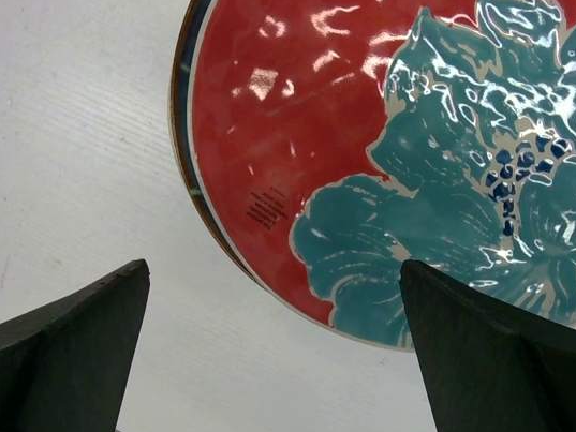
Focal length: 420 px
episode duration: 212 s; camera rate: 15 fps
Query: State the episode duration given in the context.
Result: 212 s
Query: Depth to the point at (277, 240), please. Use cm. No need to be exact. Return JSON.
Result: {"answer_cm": 21}
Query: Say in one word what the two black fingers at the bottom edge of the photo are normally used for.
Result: Gripping
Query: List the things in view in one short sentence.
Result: A glossy round object with a floral design, a pale surface and two black gripper fingers are in view.
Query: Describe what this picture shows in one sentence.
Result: Two black gripper fingers are seen over a pale surface, near a shiny round red object decorated with a large teal flower.
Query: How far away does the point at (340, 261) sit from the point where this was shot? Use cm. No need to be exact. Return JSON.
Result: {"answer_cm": 21}
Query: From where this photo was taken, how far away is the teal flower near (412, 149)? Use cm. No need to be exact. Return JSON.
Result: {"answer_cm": 19}
